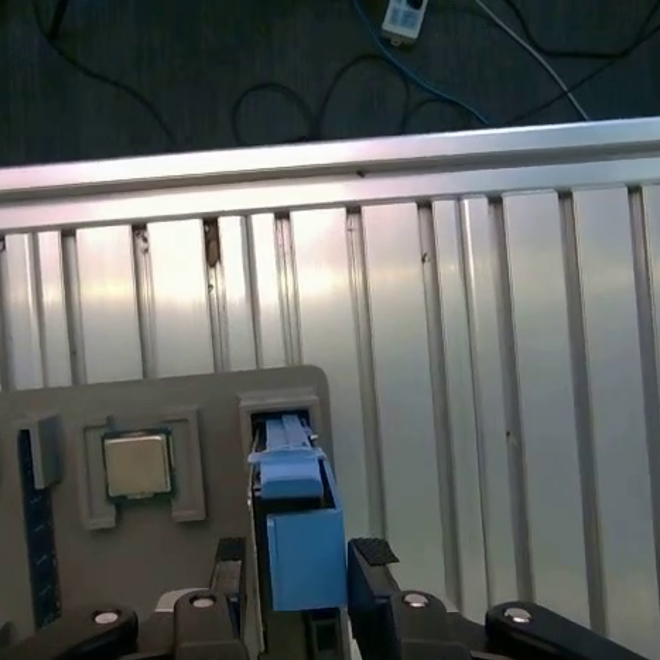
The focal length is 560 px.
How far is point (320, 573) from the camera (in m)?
0.151
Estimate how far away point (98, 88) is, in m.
1.158
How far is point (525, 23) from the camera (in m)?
1.158
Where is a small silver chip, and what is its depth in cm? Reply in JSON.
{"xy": [139, 460], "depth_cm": 29.1}
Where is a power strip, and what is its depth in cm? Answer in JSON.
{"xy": [402, 24], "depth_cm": 114.1}
